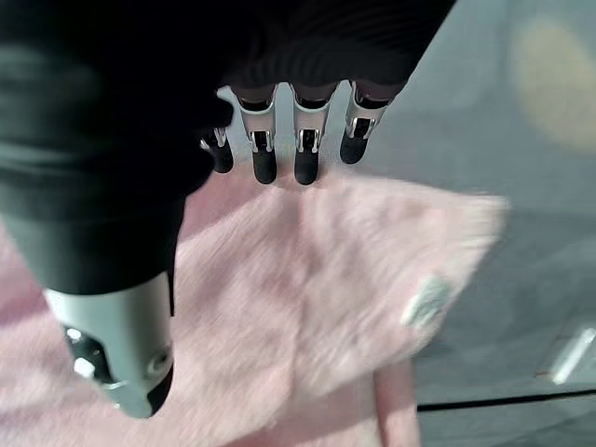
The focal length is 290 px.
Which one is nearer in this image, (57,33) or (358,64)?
(57,33)

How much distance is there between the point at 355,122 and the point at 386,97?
2.8 centimetres

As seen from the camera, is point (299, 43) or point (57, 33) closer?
point (57, 33)

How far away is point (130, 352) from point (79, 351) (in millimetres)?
11

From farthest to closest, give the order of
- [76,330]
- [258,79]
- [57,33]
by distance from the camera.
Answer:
[258,79], [76,330], [57,33]

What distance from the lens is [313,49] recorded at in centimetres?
7.7

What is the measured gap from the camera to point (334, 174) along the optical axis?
0.243 meters

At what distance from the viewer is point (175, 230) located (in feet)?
0.227

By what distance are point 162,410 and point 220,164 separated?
19.5cm

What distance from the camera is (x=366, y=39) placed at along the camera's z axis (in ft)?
0.249

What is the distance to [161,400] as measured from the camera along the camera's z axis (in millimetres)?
91

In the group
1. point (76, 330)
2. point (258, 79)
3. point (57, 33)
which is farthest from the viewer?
point (258, 79)

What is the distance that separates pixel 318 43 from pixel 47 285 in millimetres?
81

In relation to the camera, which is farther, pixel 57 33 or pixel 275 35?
pixel 275 35

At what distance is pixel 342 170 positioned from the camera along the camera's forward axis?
24.5 centimetres

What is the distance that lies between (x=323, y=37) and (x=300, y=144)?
0.325 feet

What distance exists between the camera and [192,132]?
0.060 meters

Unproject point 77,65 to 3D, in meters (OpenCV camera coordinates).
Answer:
(-0.029, -0.024, 0.041)

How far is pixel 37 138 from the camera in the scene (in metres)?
0.046

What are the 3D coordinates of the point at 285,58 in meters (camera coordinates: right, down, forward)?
(0.001, -0.048, 0.079)

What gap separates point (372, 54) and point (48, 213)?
0.289ft

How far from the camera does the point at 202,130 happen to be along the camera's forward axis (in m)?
0.063

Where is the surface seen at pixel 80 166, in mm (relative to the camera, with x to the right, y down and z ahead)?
(-33, -12, 48)
